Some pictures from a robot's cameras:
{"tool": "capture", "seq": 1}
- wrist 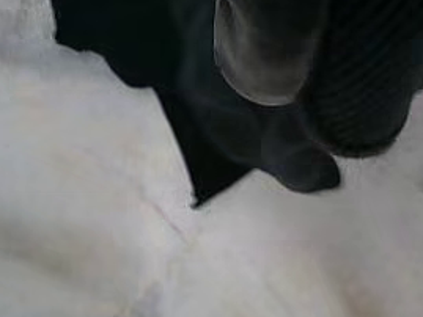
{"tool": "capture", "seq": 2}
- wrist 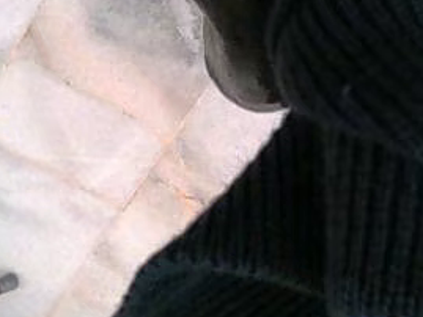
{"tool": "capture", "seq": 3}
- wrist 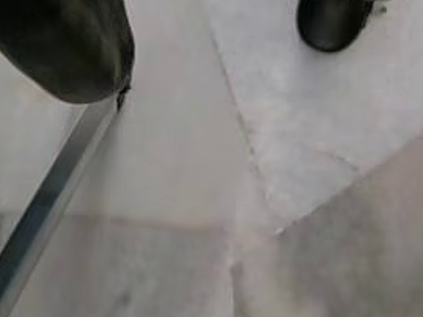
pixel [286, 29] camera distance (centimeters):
61.5
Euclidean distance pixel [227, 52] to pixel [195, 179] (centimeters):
12.9
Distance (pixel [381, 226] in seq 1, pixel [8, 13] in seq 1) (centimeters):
42.9
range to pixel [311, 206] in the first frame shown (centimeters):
63.9
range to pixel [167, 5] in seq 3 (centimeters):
63.2
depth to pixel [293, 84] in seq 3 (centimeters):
61.5
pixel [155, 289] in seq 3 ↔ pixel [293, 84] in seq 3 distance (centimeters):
24.4
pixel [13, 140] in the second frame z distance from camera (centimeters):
96.3
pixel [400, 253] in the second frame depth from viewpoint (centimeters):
5.9
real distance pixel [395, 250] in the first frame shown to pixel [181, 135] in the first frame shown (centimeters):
24.7
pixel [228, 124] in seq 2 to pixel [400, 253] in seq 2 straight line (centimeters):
84.3
